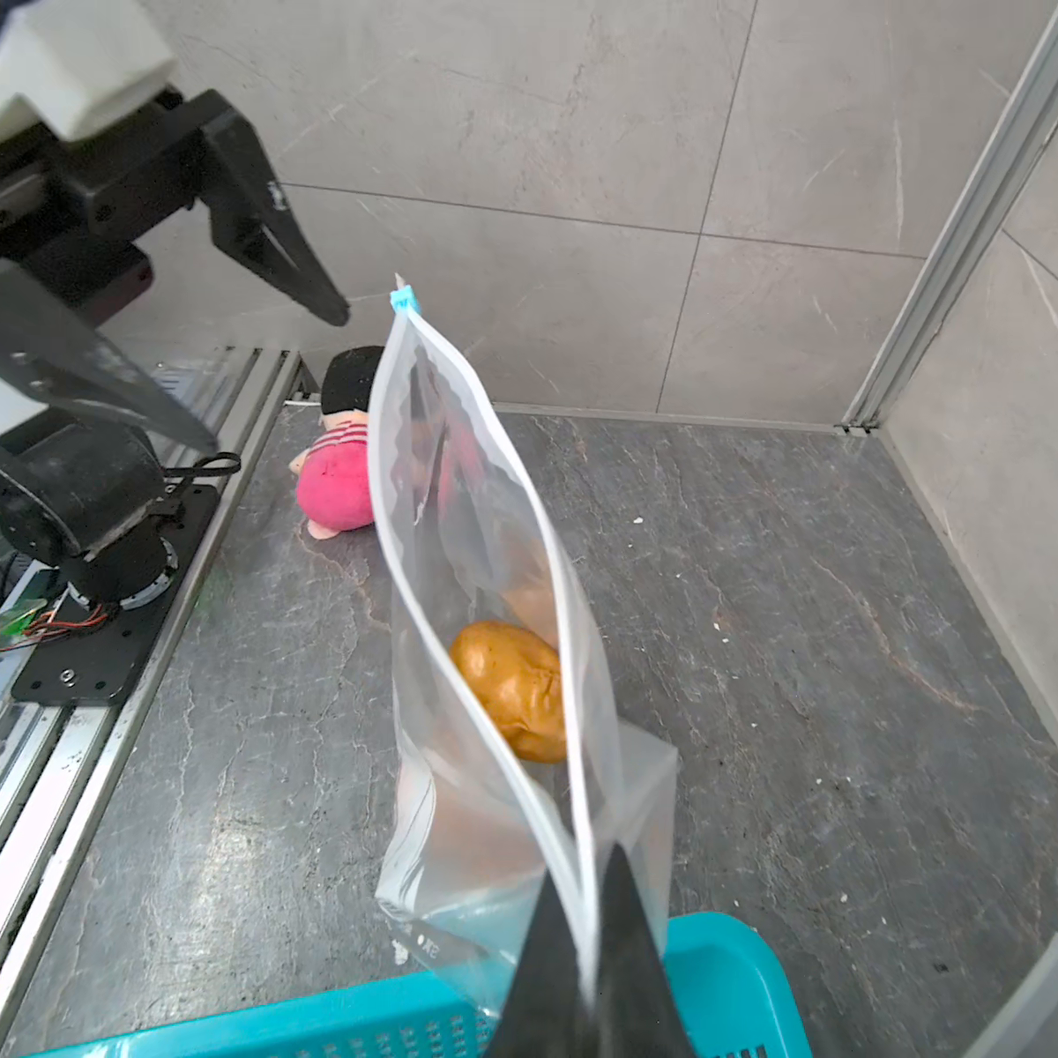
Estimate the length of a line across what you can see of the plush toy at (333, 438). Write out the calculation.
Actual size ≈ 16.5 cm
Opposite edges: (328, 537), (339, 353)
Size in the image = √((339 - 328)² + (537 - 353)²) = 184 px
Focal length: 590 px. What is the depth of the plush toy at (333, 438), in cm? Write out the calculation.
Distance = focal length × actual size / size in the image = 590 × 16.5 / 184 = 52.9 cm
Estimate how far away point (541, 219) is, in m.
0.611
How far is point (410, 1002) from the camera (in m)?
0.248
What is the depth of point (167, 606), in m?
0.459
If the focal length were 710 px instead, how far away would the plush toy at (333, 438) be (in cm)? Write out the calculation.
Distance = focal length × actual size / size in the image = 710 × 16.5 / 184 = 63.7 cm
